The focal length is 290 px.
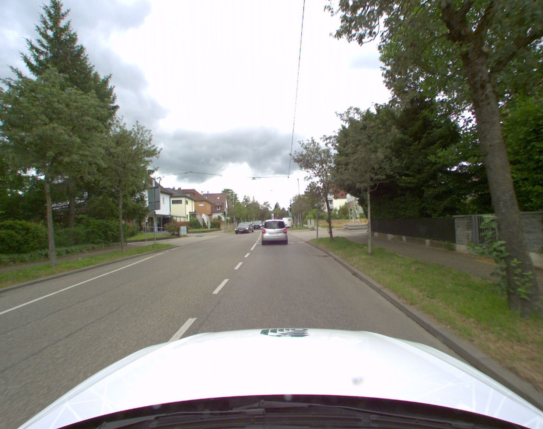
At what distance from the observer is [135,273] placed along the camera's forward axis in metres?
9.03

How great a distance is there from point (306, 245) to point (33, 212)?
16047mm

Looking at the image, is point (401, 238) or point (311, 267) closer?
point (311, 267)

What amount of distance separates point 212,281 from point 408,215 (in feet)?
32.9

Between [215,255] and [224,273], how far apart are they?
16.2ft

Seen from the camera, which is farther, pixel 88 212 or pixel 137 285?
pixel 88 212

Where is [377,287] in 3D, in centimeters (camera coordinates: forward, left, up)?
(609, -227, -154)

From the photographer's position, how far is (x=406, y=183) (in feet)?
38.7

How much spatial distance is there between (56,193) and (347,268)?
56.3 ft

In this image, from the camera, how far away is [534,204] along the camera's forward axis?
619 cm

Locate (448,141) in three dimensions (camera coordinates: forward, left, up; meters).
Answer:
(11.16, -6.98, 2.80)

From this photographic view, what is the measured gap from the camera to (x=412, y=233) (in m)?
13.2

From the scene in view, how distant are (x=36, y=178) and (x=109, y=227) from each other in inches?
191

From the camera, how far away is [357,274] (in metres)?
7.73

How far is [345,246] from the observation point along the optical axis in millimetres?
12600

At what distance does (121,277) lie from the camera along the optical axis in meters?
8.62

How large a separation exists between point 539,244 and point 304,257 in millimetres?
7017

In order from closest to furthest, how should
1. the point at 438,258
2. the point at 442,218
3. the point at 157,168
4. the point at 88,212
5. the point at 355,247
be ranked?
the point at 438,258, the point at 442,218, the point at 355,247, the point at 88,212, the point at 157,168

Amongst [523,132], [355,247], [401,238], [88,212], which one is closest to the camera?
[523,132]

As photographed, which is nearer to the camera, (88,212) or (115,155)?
(115,155)

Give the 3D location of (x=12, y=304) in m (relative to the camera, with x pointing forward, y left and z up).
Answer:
(6.18, 5.37, -1.85)

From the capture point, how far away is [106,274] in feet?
30.6

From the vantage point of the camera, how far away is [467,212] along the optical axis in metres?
10.5
